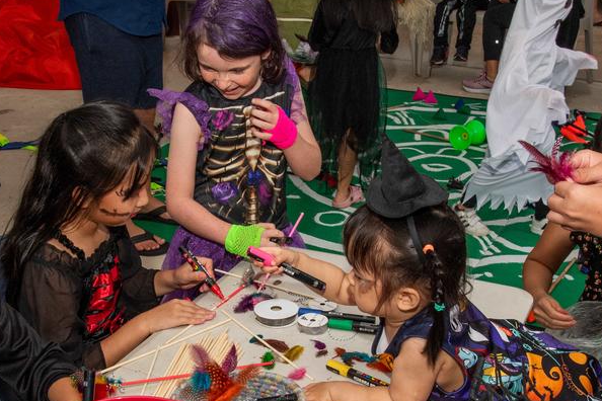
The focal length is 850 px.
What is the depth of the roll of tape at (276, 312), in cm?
203.9
